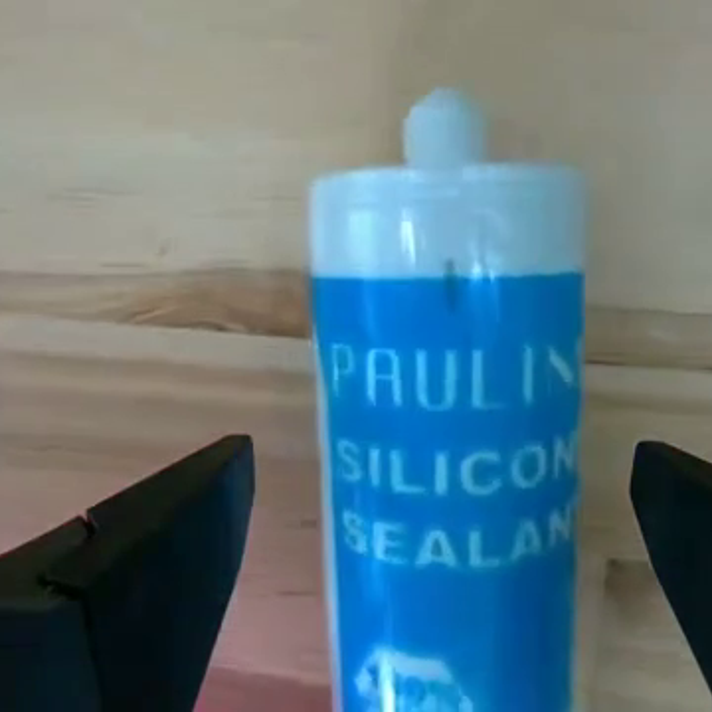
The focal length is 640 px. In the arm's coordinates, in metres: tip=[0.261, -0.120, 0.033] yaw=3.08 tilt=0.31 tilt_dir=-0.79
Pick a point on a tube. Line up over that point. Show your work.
Tube: pixel (451, 436)
Spot straight below the gripper: (459, 473)
Offset right in the picture ≈ -0.001 m
Offset up in the picture ≈ 0.010 m
Picture right, in the arm's axes = (cos(yaw), sin(yaw)) = (cos(3.08), sin(3.08)) = (-0.998, 0.062)
Picture up, in the arm's axes = (-sin(yaw), cos(yaw)) = (-0.062, -0.998)
Move = offset right * picture right + offset up * picture up = -0.001 * (-0.998, 0.062) + 0.010 * (-0.062, -0.998) = (0.000, -0.010) m
Goal = tip + move = (0.261, -0.120) + (0.000, -0.010) = (0.261, -0.130) m
Length of the move = sqrt(0.000^2 + (-0.010)^2) = 0.010 m
Lined up to begin with (within 0.02 m)? 0.010 < 0.02, so yes
